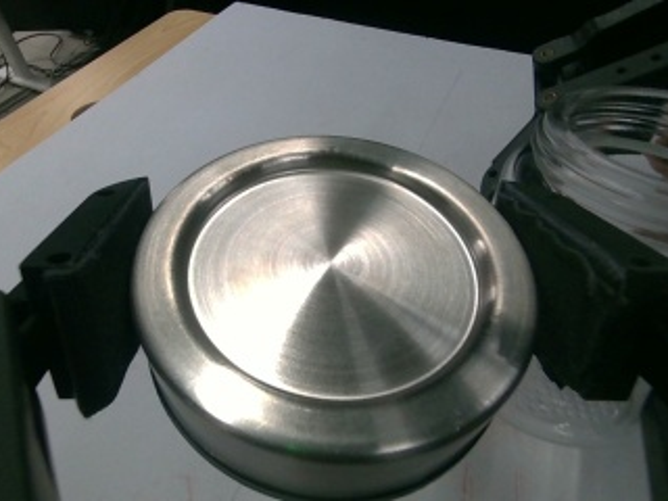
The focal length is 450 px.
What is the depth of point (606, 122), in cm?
16.2
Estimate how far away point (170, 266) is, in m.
0.085
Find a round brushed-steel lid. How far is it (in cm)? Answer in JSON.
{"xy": [335, 284], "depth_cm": 8.5}
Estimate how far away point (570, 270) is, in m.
0.079
